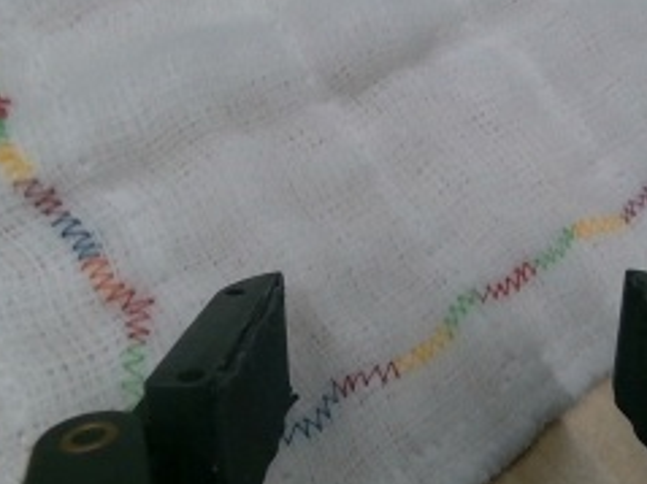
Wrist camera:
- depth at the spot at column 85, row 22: 5.6 in
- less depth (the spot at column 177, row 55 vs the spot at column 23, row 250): the spot at column 23, row 250
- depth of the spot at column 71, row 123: 5.1 in
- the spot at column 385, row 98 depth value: 5.4 in
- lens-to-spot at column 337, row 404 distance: 4.3 in
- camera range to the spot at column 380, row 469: 4.2 in
